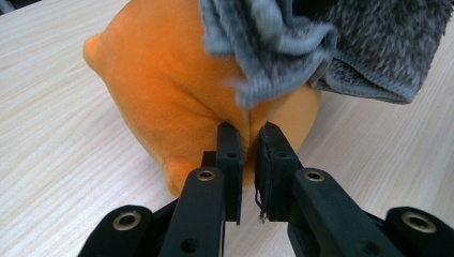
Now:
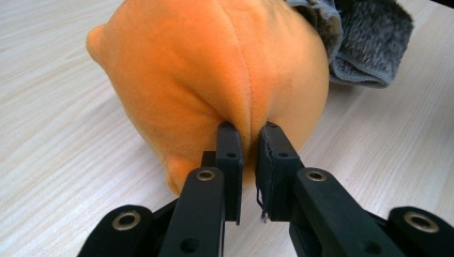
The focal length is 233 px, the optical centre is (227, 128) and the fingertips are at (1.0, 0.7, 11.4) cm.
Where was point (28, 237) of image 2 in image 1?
[32, 245]
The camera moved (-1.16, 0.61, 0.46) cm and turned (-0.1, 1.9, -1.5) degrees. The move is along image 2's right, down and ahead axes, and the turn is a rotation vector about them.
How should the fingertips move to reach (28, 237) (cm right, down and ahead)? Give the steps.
In image 1: (32, 245)
Lens distortion: small
Corrected for the turn = (32, 245) rotated by (0.1, -1.9, 1.5) degrees = (16, 243)
Shift in x = 16 - 28 = -12 px
Pixels from centre = 16 - 227 = -211 px
Depth = (focal length * move right - pixels from centre * move ahead) / shift = (233 * (-1.16) - (-211) * 0.46) / (-12) = (-270.28 - (-97.06)) / (-12) = -173.22 / (-12) = 14.4 cm
Right of the camera = (x - centre x) * depth / focal length = (28 - 227) * 14.4 / 233 = -12.3 cm
Down from the camera = (y - centre y) * depth / focal length = (237 - 128) * 14.4 / 233 = 6.7 cm
From the fingertips = (right, down, depth) - fingertips = (-12.3, 6.7, 14.4) - (1.0, 0.7, 11.4) = (-13.3, 6.0, 3.0) cm
Is that point where the fingertips would close? no
